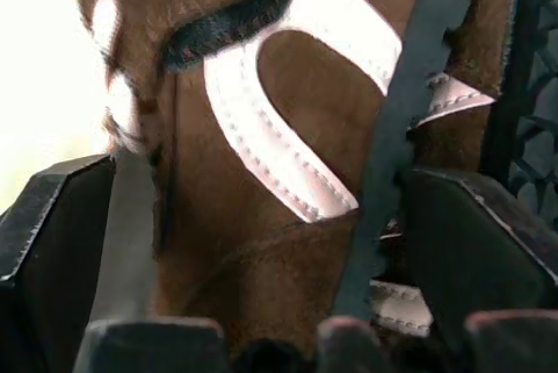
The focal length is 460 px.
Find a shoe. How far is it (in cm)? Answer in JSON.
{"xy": [273, 21], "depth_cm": 9.7}
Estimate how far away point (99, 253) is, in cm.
9.9
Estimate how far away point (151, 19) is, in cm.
9.4
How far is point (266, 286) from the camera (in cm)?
9.7
